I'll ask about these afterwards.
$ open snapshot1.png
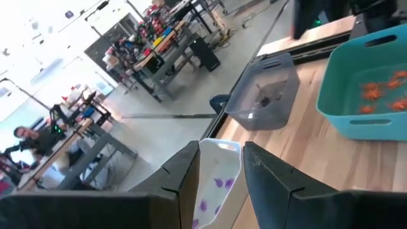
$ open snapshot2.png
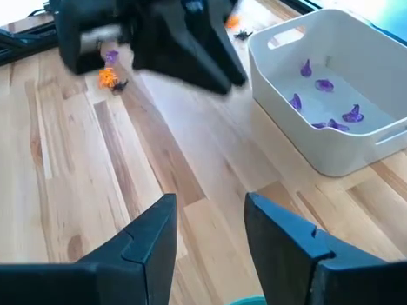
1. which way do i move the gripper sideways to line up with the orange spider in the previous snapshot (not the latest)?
right
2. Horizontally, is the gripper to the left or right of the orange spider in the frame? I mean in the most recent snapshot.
right
